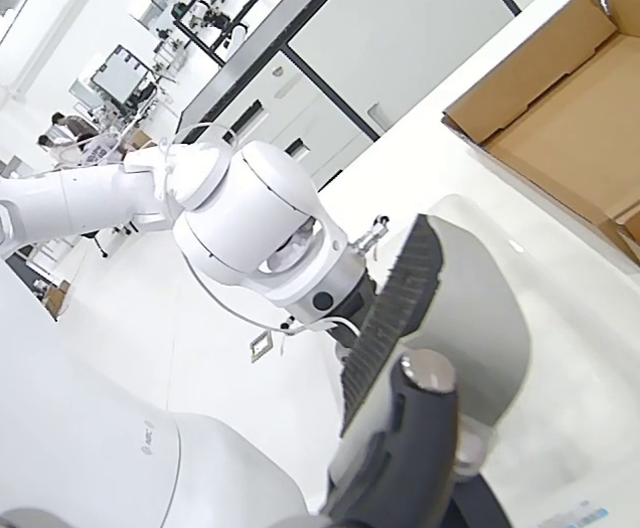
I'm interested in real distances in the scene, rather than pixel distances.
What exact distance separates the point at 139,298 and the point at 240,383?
1846 mm

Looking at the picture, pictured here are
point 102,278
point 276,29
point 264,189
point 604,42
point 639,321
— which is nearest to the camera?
point 264,189

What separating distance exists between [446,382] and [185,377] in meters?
2.491

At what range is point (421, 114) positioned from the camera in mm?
871

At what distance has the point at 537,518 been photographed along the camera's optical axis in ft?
1.305

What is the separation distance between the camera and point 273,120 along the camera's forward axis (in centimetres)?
106.6

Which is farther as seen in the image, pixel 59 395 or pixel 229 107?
pixel 229 107

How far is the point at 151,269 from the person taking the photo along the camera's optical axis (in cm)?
370.3

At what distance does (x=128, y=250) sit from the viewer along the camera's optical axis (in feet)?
14.229

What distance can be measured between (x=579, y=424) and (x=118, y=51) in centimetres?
563.4

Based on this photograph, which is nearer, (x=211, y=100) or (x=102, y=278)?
(x=211, y=100)

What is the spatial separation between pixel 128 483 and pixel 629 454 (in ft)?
1.254

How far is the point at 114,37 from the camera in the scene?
5192mm

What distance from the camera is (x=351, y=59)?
1.044 metres

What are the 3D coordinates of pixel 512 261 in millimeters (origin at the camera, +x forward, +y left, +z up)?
(561, -188, 1)

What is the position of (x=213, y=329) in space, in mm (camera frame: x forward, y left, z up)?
(2502, 570, -356)

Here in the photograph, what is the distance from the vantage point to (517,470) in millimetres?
429

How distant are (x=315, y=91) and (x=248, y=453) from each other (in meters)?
0.774

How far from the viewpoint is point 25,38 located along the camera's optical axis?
4.902 meters

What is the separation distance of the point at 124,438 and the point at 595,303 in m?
0.429

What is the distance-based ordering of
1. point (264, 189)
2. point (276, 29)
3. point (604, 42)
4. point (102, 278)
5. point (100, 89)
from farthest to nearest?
point (100, 89), point (102, 278), point (276, 29), point (604, 42), point (264, 189)

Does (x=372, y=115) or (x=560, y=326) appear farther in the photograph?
(x=372, y=115)

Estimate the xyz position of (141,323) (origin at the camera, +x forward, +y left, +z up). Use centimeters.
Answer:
(322.4, 125.7, -44.1)
